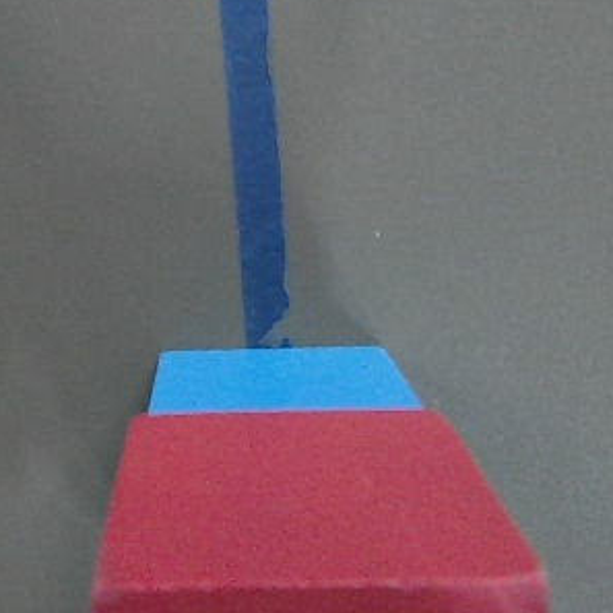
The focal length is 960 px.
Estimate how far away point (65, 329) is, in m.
0.20
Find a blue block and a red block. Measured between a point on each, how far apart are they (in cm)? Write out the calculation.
Blue block: pixel (197, 380), depth ~ 18.3 cm
Red block: pixel (316, 543), depth ~ 11.2 cm
Offset in the image plane ~ 1.7 cm
Depth offset = 18.3 - 11.2 = 7.1 cm
Total distance = sqrt(offset in the image plane**2 + depth offset**2) = sqrt(1.7**2 + 7.1**2) = 7.3 cm
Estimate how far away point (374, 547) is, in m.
0.11
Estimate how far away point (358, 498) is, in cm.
12.3
